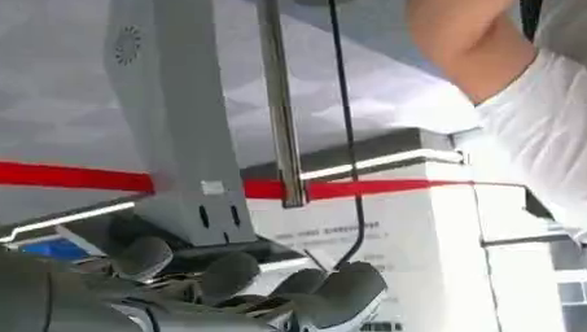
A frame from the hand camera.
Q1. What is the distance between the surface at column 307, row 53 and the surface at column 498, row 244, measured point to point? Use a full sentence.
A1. The surface at column 307, row 53 and the surface at column 498, row 244 sit about 3430 millimetres from each other.

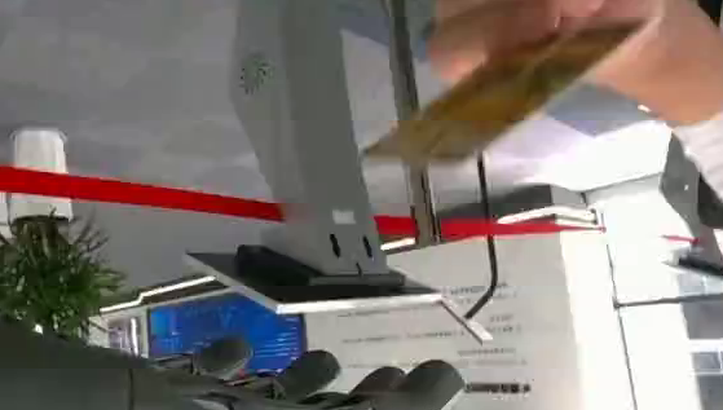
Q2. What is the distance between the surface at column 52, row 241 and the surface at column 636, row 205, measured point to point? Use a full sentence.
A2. The surface at column 52, row 241 and the surface at column 636, row 205 sit about 4902 millimetres from each other.

